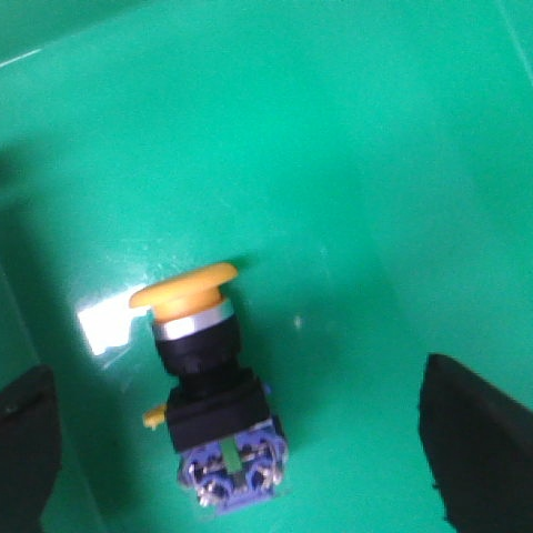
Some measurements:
Question: Within 0.03 metres, is the end effector aimed at the bright green tray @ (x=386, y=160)? (Y/N)
Answer: N.

Question: What is the depth gap between the gripper fingertips and the bright green tray, along the approach direction only? Report lengths in m. Leave out the unit.
Answer: 0.122

